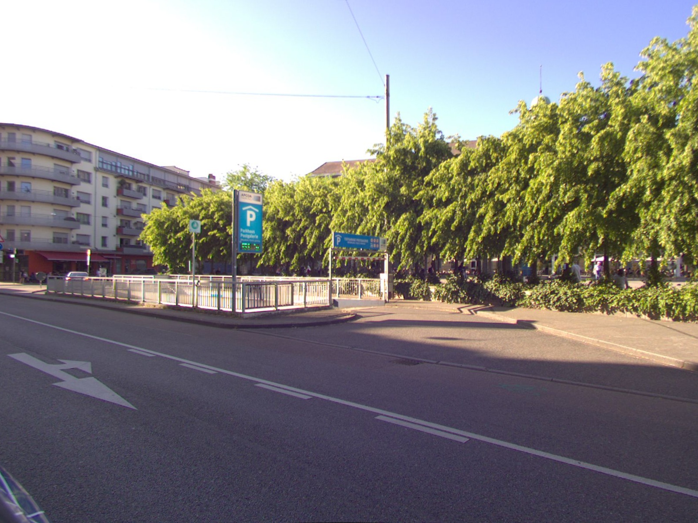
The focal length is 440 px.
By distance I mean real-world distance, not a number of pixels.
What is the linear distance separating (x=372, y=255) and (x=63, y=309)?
13852 mm

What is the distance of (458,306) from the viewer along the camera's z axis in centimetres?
1730

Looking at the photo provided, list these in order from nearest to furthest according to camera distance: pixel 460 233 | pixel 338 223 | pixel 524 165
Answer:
1. pixel 524 165
2. pixel 460 233
3. pixel 338 223

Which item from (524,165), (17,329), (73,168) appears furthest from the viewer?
(73,168)

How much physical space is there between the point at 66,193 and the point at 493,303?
59219mm

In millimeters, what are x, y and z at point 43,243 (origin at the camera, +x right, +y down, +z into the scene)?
(-37435, -2155, 53079)

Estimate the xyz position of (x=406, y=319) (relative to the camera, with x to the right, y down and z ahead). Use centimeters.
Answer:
(184, 178, 1382)

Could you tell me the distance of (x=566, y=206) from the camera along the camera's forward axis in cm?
1434

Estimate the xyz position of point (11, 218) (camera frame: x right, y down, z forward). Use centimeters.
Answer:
(-3912, -484, 5015)

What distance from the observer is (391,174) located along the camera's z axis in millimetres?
20535

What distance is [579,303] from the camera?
14003 millimetres

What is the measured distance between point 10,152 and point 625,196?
201 feet

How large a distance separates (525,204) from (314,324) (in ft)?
27.6

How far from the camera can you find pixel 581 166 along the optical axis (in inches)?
532

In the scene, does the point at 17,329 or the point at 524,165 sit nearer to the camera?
the point at 17,329

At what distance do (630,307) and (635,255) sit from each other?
1.96 m

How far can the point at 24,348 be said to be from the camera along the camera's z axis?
8243 millimetres

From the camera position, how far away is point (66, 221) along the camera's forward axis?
54.9m

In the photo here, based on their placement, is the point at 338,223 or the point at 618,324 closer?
the point at 618,324

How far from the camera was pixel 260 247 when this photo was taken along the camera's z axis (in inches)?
581

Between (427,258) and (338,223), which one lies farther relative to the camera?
(338,223)

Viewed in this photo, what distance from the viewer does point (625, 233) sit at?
12664 mm

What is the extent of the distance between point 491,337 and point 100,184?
2569 inches
